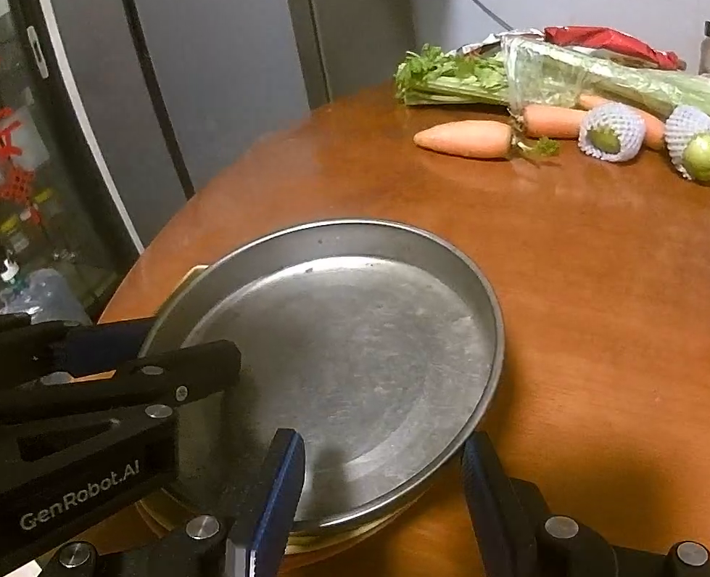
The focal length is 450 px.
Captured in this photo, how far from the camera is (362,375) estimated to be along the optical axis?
6.34 inches

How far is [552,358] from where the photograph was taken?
0.636ft

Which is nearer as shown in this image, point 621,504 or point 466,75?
point 621,504

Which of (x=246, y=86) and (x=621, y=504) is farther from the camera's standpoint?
(x=246, y=86)

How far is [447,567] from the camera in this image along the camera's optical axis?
0.13 metres

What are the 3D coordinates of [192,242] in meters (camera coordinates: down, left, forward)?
(-0.036, 0.125, 0.329)

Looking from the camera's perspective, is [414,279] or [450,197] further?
[450,197]

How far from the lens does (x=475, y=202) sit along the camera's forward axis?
12.09 inches

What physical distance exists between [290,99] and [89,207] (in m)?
1.09

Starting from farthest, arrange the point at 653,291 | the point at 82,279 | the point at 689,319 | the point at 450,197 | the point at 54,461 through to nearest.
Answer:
the point at 82,279 > the point at 450,197 > the point at 653,291 > the point at 689,319 > the point at 54,461

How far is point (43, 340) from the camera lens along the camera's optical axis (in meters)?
0.14

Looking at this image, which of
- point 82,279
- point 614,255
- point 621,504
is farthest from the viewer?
point 82,279

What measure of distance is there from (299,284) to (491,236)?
135mm

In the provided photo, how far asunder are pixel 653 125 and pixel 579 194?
13.6 centimetres

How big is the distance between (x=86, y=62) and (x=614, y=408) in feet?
4.99

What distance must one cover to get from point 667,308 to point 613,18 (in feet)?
4.18

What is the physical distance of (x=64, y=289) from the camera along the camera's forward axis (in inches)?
47.64

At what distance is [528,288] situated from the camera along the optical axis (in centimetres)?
23.2

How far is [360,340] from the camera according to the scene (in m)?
0.17

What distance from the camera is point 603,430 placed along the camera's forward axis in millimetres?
160

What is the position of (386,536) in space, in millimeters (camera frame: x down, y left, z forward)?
(90, -10, 145)

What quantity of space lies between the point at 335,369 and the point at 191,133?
1.10m

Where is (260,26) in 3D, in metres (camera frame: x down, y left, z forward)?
(-0.539, 0.200, 0.793)
